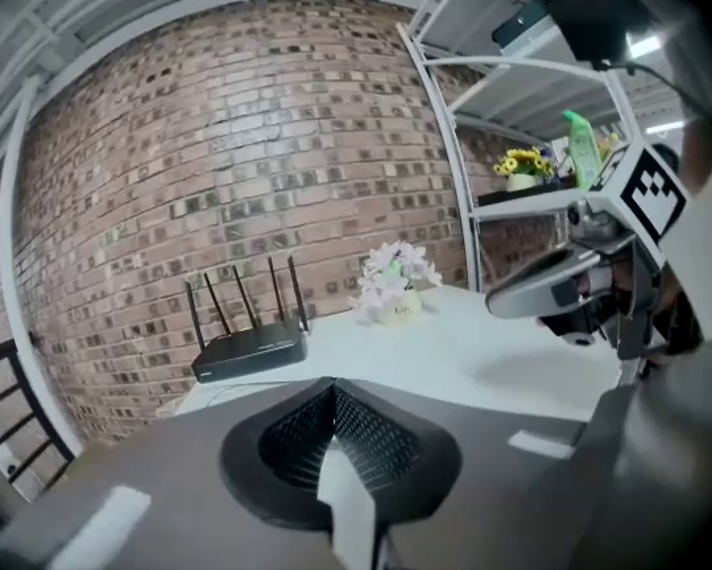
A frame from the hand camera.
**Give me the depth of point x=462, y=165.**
63.8 cm

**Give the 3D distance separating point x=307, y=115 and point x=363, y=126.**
19.5 cm

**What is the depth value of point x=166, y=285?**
47.6 cm

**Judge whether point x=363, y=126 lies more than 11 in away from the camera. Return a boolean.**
true

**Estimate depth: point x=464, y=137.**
70.0 cm

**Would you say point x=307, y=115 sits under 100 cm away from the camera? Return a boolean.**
true

